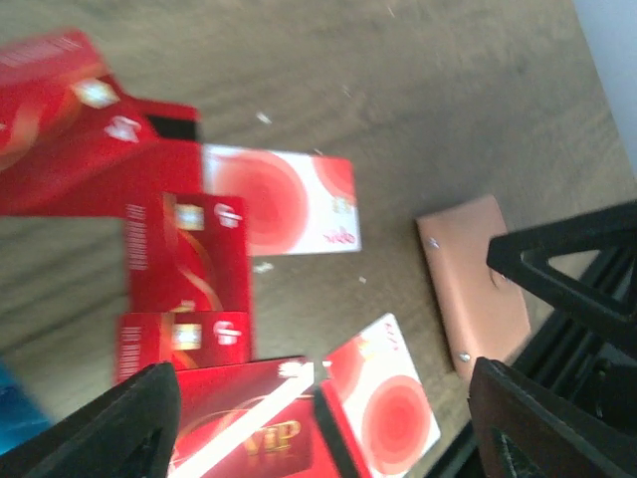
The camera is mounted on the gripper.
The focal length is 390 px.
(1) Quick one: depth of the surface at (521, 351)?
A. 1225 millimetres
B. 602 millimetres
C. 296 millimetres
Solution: C. 296 millimetres
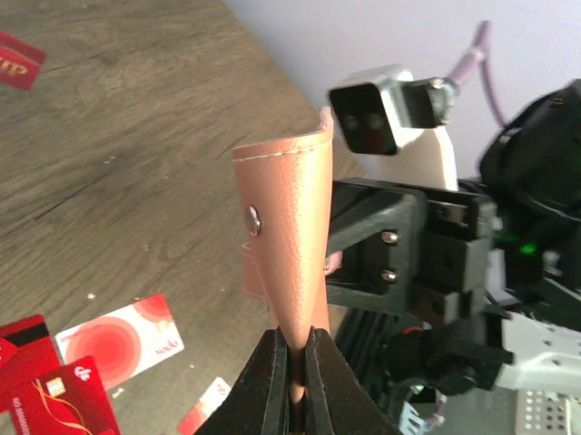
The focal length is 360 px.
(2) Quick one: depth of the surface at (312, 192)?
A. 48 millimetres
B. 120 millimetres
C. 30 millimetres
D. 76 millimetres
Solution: D. 76 millimetres
